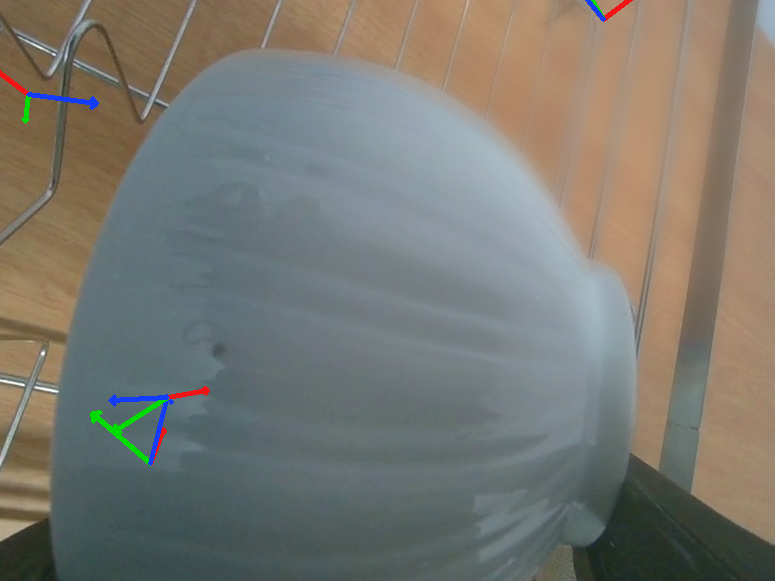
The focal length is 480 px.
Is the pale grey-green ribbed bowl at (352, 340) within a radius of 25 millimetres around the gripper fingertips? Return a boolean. False
